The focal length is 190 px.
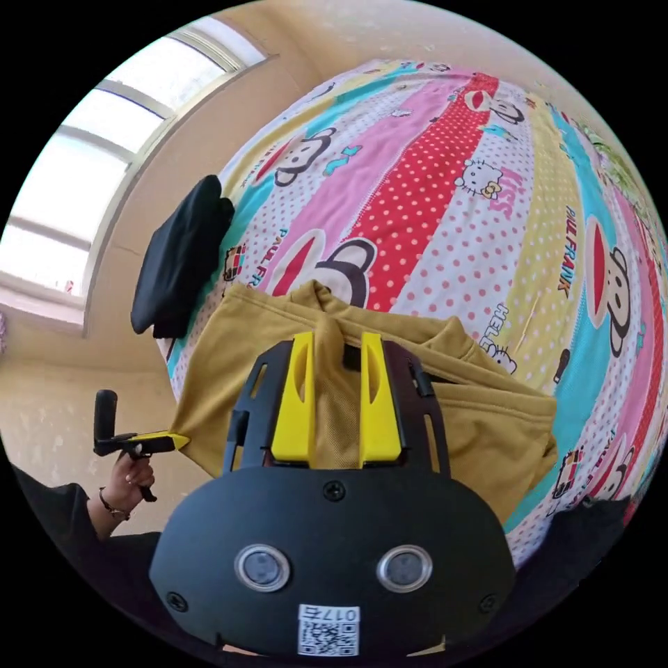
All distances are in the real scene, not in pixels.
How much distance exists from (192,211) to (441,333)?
41.2cm

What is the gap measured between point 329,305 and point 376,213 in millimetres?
128

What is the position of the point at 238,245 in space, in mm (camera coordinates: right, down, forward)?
(-167, -166, 291)

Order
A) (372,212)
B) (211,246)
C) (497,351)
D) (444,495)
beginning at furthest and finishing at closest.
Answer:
(211,246), (372,212), (497,351), (444,495)

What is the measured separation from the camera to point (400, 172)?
0.191 meters

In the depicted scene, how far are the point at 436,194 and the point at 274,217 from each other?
0.240 m

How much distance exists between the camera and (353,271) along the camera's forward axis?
8.07 inches

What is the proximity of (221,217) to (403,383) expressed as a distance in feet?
1.343

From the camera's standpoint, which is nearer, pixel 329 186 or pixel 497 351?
pixel 497 351

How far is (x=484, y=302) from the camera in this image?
0.492 feet

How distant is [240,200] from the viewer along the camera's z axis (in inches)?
12.01

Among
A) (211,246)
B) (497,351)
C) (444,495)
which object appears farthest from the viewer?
(211,246)

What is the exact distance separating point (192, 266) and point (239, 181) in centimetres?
24.3

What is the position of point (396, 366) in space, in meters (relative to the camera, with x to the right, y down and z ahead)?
(0.031, 0.012, 0.092)

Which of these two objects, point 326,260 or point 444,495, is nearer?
point 444,495

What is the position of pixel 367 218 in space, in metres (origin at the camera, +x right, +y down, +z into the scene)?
(0.040, -0.148, 0.205)

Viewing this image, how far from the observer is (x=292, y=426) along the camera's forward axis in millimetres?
67

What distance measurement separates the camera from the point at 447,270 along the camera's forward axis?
0.542ft

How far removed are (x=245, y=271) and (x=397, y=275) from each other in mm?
228

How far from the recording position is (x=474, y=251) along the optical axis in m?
0.156

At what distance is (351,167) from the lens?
22.3 centimetres

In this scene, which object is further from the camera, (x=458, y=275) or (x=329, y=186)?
(x=329, y=186)

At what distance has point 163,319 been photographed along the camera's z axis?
0.271 m
